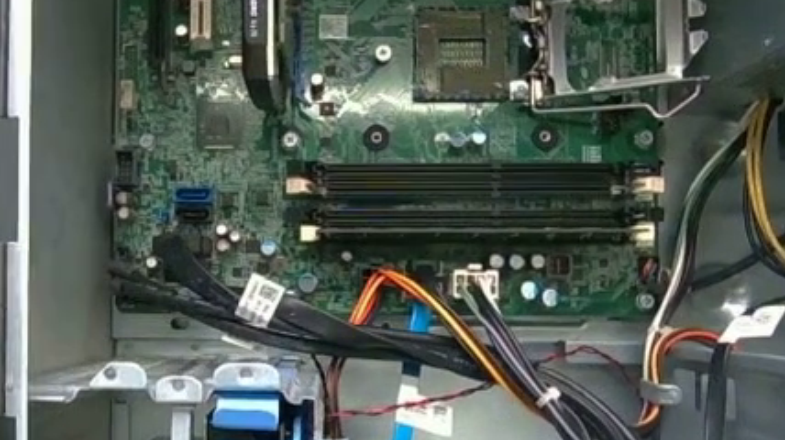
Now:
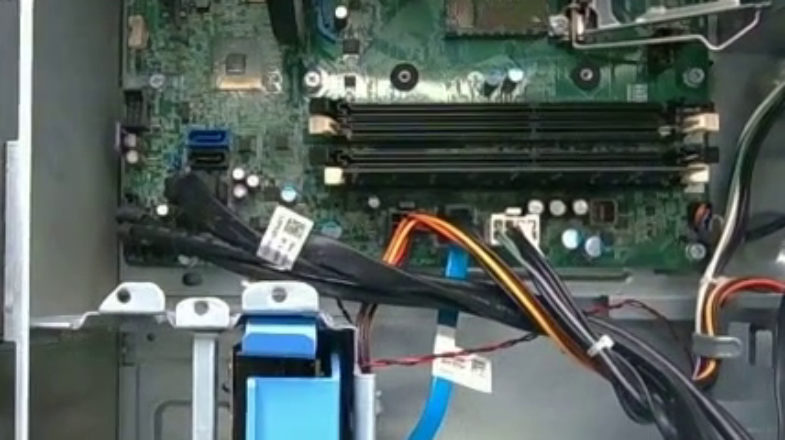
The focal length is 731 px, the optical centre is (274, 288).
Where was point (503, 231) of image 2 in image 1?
[464, 286]
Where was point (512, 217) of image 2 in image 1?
[473, 272]
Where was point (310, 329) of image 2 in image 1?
[274, 404]
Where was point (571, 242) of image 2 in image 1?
[529, 293]
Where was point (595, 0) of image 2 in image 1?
[552, 68]
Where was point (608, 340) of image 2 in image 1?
[555, 391]
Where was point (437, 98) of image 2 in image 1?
[406, 158]
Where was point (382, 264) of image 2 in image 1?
[348, 325]
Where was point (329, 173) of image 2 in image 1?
[305, 231]
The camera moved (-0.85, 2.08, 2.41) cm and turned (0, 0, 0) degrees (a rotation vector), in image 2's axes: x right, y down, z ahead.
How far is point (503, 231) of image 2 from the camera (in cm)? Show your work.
Same point in image 1: (464, 286)
Lens distortion: small
Without the rotation = (464, 286) rotated by (0, 0, 0) degrees = (464, 286)
Disparity in y = 286 − 231 = 55 px
Pixels from centre = 286 − 288 = -2 px
Depth = (focal length × move down − pixels from centre × move ahead) ÷ disparity = (731 × 2.08 − (-2) × 2.41) ÷ 55 = (1520.48 − (-4.82)) ÷ 55 = 1525.3 ÷ 55 = 27.7 cm
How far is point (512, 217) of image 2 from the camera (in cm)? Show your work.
Same point in image 1: (473, 272)
Lens distortion: small
Without the rotation = (473, 272) rotated by (0, 0, 0) degrees = (473, 272)
Disparity in y = 272 − 217 = 55 px
Pixels from centre = 272 − 288 = -16 px
Depth = (focal length × move down − pixels from centre × move ahead) ÷ disparity = (731 × 2.08 − (-16) × 2.41) ÷ 55 = (1520.48 − (-38.56)) ÷ 55 = 1559.04 ÷ 55 = 28.3 cm
